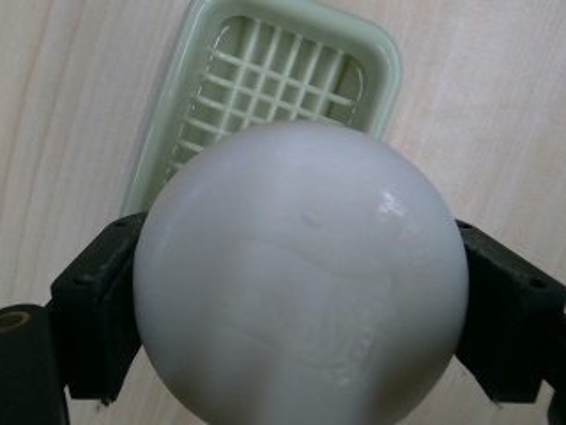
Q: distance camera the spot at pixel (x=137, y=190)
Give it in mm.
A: about 147 mm
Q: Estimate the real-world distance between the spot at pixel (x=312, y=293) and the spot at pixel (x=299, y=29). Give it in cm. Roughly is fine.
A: about 12 cm
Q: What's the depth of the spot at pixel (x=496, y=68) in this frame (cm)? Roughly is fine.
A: about 18 cm
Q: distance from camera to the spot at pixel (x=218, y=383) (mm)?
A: about 70 mm
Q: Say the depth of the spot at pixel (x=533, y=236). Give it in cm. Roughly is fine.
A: about 19 cm
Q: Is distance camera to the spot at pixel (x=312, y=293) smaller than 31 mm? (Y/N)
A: N
